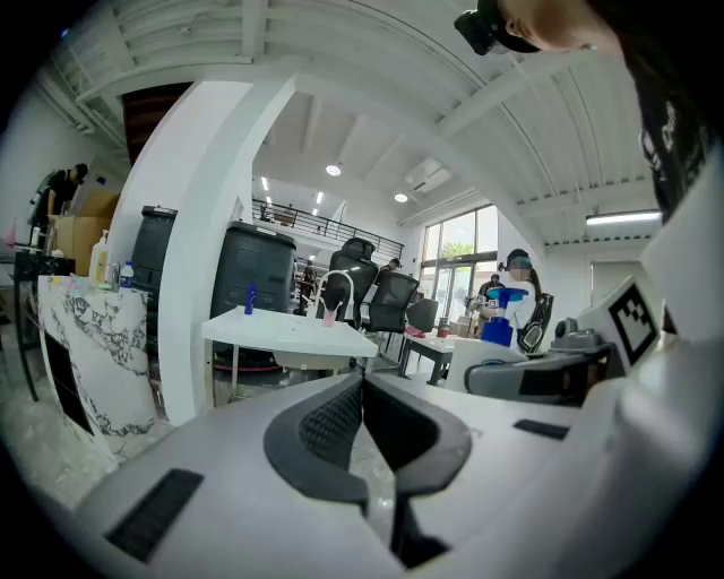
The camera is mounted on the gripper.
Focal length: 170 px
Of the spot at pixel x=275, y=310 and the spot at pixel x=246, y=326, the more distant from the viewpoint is the spot at pixel x=275, y=310.
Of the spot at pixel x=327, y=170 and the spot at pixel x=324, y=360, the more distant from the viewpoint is the spot at pixel x=327, y=170.
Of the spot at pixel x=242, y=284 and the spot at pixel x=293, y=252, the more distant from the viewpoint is the spot at pixel x=293, y=252.
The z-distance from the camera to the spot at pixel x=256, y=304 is 106.0 centimeters.
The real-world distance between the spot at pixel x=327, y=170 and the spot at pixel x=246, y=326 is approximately 634.7 centimeters.
